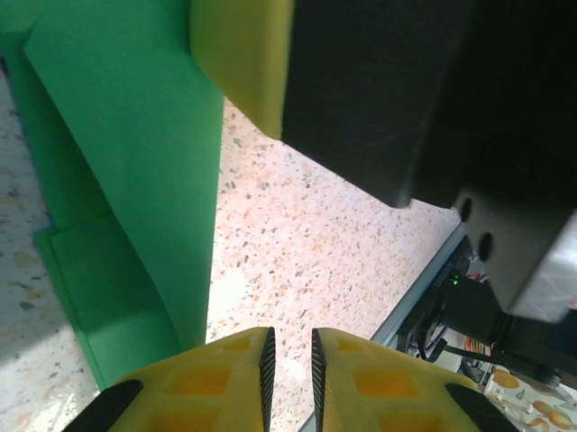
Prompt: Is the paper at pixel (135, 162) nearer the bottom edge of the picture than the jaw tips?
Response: No.

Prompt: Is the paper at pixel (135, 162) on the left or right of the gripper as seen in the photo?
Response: Left!

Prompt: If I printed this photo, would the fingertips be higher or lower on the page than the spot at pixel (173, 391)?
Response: The fingertips are higher in the photo.

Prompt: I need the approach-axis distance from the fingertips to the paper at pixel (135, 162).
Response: 19 millimeters or so.

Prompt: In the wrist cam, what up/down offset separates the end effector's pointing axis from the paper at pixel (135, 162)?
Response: That's 44 millimeters up, gripper frame.

